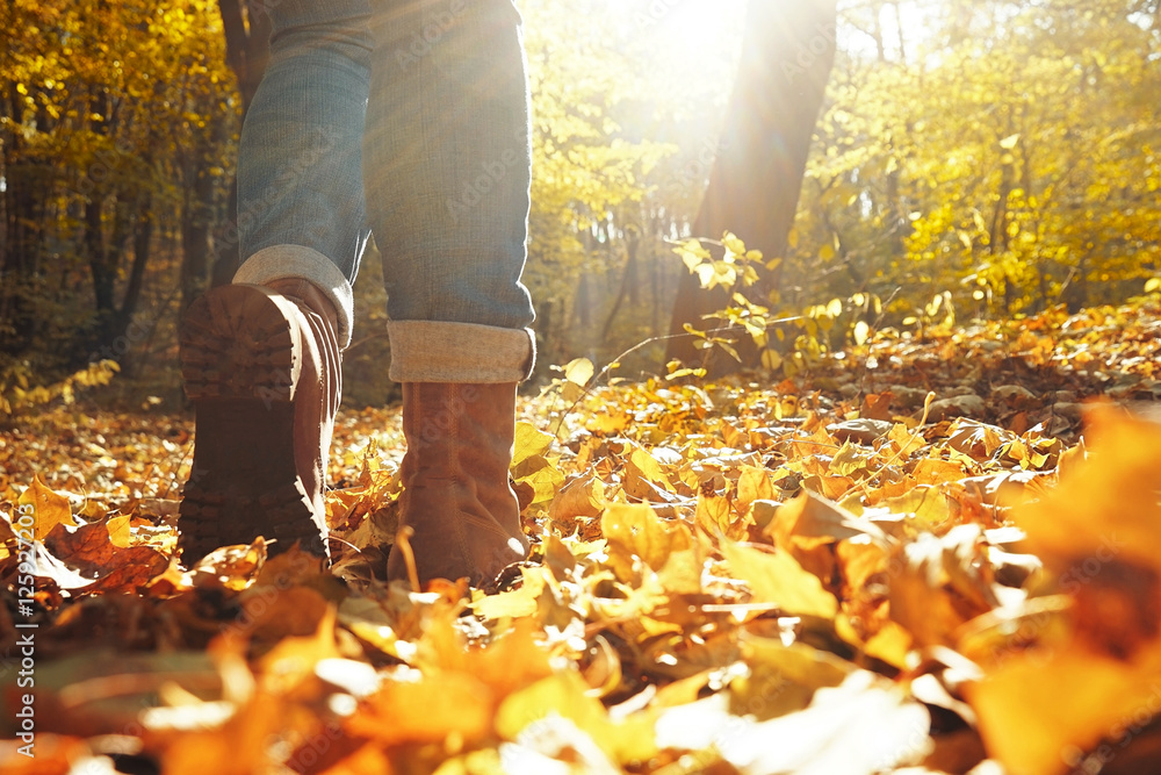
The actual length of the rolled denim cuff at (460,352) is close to 0.123 meters.
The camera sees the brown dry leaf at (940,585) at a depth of 0.593 meters.
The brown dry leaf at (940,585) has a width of 0.068 meters.
